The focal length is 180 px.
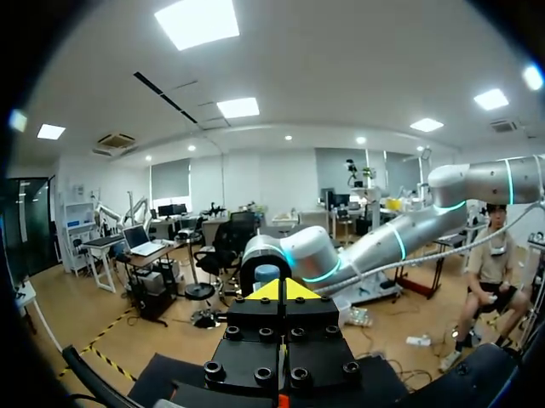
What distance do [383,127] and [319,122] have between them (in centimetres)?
148.6

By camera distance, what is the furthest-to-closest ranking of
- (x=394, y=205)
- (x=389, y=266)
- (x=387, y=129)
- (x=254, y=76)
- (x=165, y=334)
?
(x=394, y=205) > (x=387, y=129) > (x=254, y=76) > (x=165, y=334) > (x=389, y=266)

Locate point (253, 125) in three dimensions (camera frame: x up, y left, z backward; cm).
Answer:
(167.2, 53.5, -314.2)

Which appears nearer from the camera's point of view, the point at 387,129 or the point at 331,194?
the point at 387,129

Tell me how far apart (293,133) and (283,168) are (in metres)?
1.380

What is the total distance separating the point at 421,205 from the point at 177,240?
488.2cm

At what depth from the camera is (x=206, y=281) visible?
7.711ft

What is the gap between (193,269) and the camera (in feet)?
6.957

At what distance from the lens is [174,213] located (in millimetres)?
4734

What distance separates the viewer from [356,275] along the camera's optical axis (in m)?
0.366

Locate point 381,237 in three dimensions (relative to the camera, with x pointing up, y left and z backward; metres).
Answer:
(-0.057, -0.230, -0.366)

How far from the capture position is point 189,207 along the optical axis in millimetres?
4944

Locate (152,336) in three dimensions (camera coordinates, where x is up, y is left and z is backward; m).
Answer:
(-1.180, 1.233, -1.075)

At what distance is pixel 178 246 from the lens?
5.771 ft

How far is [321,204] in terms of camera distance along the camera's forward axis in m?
5.066

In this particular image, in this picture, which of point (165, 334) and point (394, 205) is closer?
point (165, 334)

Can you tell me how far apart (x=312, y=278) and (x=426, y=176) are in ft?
22.421

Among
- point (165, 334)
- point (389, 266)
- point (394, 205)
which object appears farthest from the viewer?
point (394, 205)

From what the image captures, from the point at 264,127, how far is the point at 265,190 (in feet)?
6.556

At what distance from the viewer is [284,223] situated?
306.8cm

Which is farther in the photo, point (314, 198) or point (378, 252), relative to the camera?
point (314, 198)

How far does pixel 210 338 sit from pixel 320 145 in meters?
4.843

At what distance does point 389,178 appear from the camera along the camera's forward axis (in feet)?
16.557
